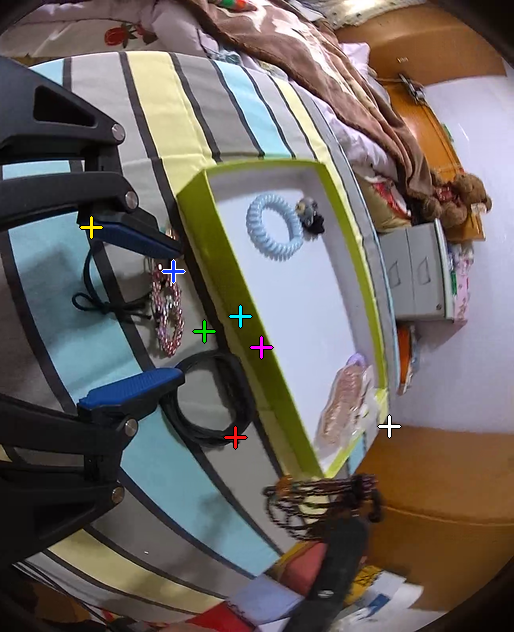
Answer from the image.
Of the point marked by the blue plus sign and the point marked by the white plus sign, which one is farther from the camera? point marked by the white plus sign
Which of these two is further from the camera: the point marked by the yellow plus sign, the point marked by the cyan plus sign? point marked by the cyan plus sign
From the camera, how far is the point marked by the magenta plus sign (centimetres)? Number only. 14.4
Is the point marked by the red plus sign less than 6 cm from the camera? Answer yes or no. No
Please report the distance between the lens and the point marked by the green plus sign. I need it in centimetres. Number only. 15.0
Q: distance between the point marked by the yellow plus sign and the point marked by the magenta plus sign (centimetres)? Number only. 11.1
